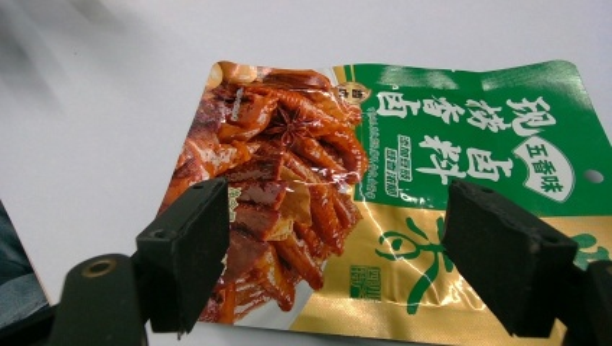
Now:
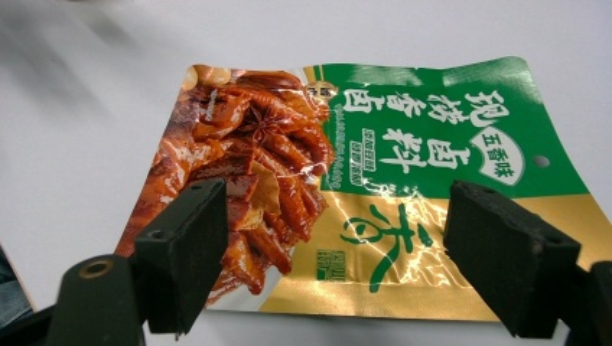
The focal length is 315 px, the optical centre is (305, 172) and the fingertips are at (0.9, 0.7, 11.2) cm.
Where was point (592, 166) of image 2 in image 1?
out of view
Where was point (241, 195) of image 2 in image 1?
[270, 202]
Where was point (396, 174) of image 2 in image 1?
[434, 185]
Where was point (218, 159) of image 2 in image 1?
[245, 163]
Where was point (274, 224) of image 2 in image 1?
[305, 235]
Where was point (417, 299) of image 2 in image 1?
[460, 323]
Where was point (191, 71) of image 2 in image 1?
[216, 68]
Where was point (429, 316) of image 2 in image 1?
[473, 343]
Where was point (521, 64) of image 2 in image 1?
[570, 68]
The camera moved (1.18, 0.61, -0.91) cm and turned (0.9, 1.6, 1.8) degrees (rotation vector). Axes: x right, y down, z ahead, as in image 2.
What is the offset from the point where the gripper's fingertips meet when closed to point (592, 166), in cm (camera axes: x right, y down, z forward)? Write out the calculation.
Same point in image 1: out of view, so can't triangulate
Depth by eye ≈ 18.1 cm
Right of the camera ≈ 16.7 cm
Down from the camera ≈ -0.4 cm
From the fingertips = (right, down, depth) - fingertips = (16.7, -0.4, 18.1) - (0.9, 0.7, 11.2) = (15.8, -1.1, 6.9) cm
Between the fingers? no
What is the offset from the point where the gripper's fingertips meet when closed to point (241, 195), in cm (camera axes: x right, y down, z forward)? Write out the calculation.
Same point in image 1: (270, 202)
Lens distortion: small
Without the rotation = (270, 202) rotated by (-0.9, -1.6, -1.8) degrees = (262, 208)
Parallax in x = 262 - 241 = 21 px
Pixels from centre = 262 - 305 = -43 px
Depth = (focal length × move right - pixels from centre × move ahead) / parallax = (315 × 1.18 - (-43) × (-0.91)) / 21 = (371.7 - 39.13) / 21 = 332.57 / 21 = 15.8 cm
Right of the camera = (x - centre x) × depth / focal length = (241 - 305) × 15.8 / 315 = -3.2 cm
Down from the camera = (y - centre y) × depth / focal length = (195 - 172) × 15.8 / 315 = 1.2 cm
From the fingertips = (right, down, depth) - fingertips = (-3.2, 1.2, 15.8) - (0.9, 0.7, 11.2) = (-4.1, 0.5, 4.6) cm
Between the fingers? no
